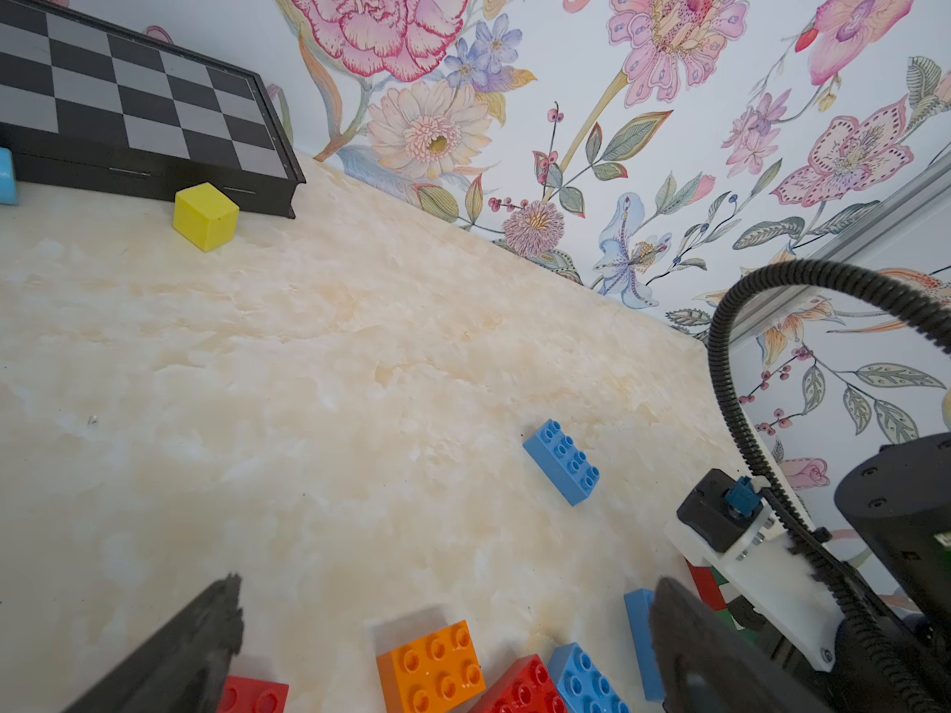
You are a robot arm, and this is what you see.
What's the offset between my fingertips and the six-stud orange brick @ <431, 669>, per axis of my own frame (centimetres)?
=> 0.8cm left; 13.1cm down; 6.0cm forward
Estimate the gripper-frame move that brings the fingertips to the red brick @ <248, 712>. (in centimetres)
=> 7.9cm left; 10.1cm down; 2.9cm forward
How far is the lone blue brick @ <561, 462> from where the fingertips are (centimetres)?
=> 27.2cm
